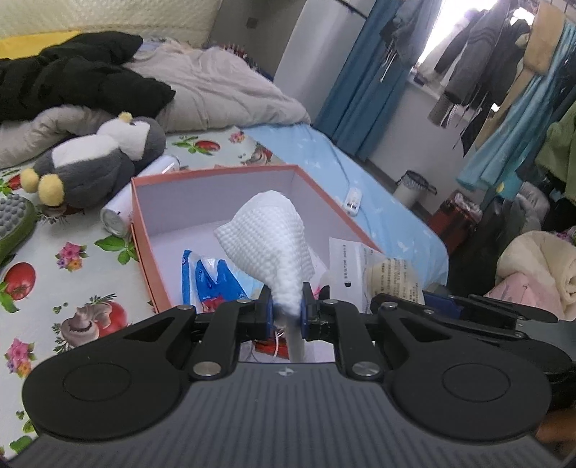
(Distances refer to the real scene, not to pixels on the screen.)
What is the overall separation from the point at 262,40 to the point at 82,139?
1952 millimetres

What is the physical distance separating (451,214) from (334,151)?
3.428ft

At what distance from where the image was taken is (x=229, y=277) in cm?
31.6

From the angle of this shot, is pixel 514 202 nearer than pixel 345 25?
Yes

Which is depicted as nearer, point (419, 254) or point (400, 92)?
point (419, 254)

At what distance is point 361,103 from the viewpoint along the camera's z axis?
7.007 feet

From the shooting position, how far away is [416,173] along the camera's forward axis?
2.10m

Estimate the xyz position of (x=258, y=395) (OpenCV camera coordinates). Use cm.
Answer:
(-0.6, 3.7, 5.1)

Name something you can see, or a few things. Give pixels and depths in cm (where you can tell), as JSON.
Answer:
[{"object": "black garment", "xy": [72, 79]}, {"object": "white textured cloth", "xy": [268, 237], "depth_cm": 15.5}, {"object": "penguin plush", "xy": [97, 162], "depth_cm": 34.9}, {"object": "open box", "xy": [216, 201], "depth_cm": 45.3}, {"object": "fruit-print sheet", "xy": [72, 259], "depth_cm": 31.8}, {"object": "blue-and-white plastic pack", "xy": [210, 277], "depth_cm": 33.0}]

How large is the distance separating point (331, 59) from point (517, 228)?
1948 mm

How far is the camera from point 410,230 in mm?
735

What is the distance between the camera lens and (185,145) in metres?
0.64

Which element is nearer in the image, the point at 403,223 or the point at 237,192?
the point at 237,192

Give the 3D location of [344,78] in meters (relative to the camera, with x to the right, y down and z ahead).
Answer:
(0.533, -1.371, 2.204)

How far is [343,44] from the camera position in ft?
6.32

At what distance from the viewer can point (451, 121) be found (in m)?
1.75

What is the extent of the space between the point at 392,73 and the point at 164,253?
7.248ft

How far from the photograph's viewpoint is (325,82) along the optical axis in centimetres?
219.3
